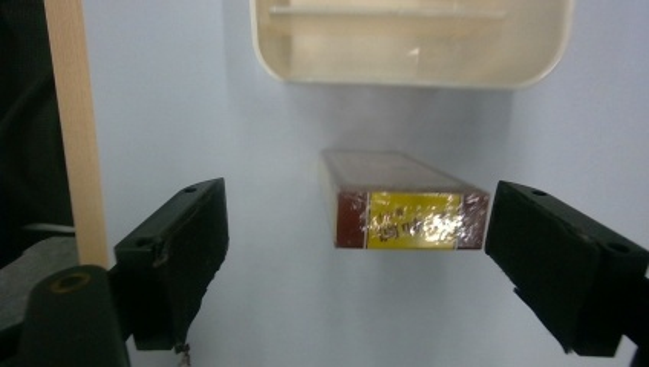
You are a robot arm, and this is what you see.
Question: Which one is closer up, pixel 322,211 or the box at 406,219? Tell me briefly.
Answer: Going with the box at 406,219.

Question: From this vantage point, how far off is pixel 218,51? Roughly is fine. Tell me briefly.
Answer: About 22 cm.

Question: What is the depth value of pixel 583,176? Roughly is fine. Answer in a sentence.
Answer: That's 26 cm.

Question: Quick one: depth of pixel 286,311? Roughly is fine. Answer in a sentence.
Answer: Its depth is about 27 cm.

Question: How far is pixel 42,149 from me, looking through this camera? Roughly is fine. Tell me briefly.
Answer: Somewhere near 28 cm.

Question: Find the depth of pixel 25,199. Roughly is fine. Tell me briefly.
Answer: Around 29 cm.

